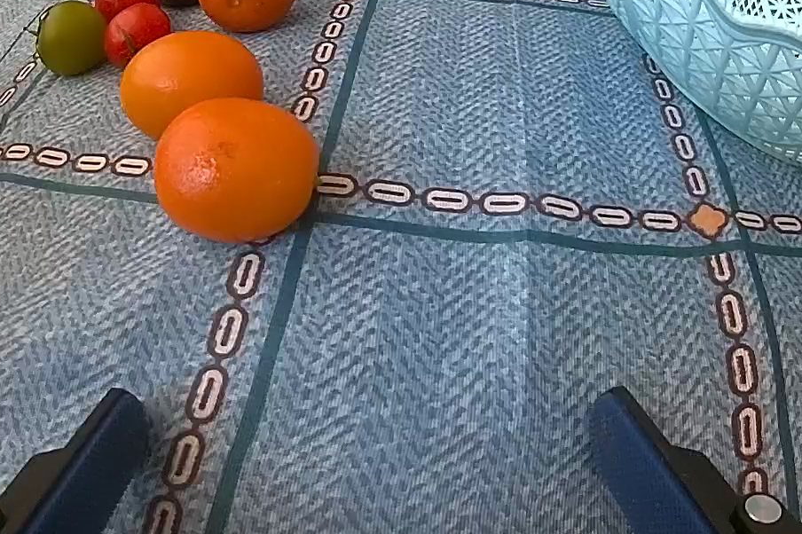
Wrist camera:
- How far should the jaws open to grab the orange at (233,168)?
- 4.0 cm
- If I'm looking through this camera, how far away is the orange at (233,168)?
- 12.2 cm
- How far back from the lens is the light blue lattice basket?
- 8.9 cm
